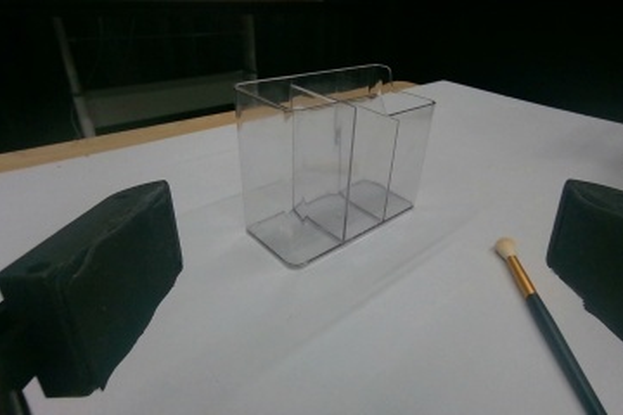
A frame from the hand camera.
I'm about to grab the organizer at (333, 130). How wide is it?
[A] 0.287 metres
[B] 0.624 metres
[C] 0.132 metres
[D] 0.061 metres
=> C
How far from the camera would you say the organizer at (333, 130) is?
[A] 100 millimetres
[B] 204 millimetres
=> B
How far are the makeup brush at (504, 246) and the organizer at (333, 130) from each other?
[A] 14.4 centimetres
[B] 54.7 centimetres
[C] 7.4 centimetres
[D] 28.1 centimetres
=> A
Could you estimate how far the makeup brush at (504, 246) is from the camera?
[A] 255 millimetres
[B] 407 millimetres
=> A
